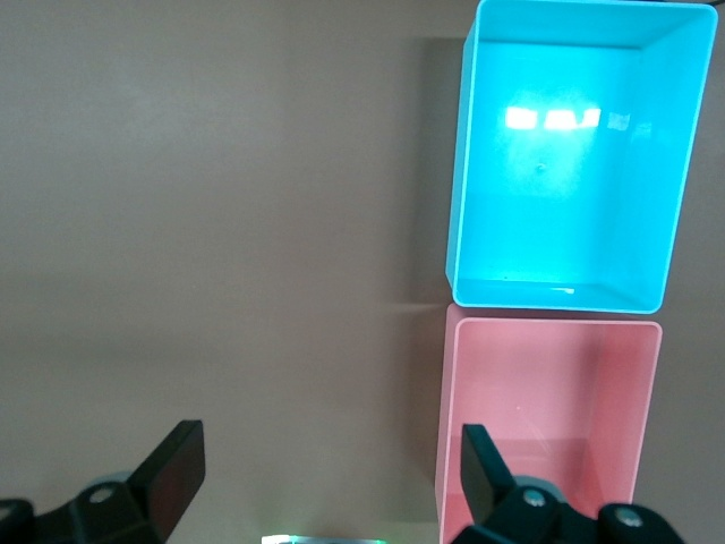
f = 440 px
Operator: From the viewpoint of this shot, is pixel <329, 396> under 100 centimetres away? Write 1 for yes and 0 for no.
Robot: 1
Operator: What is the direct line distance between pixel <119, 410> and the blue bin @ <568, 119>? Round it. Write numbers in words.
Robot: seventy-three centimetres
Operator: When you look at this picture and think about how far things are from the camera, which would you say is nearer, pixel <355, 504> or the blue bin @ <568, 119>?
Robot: the blue bin @ <568, 119>
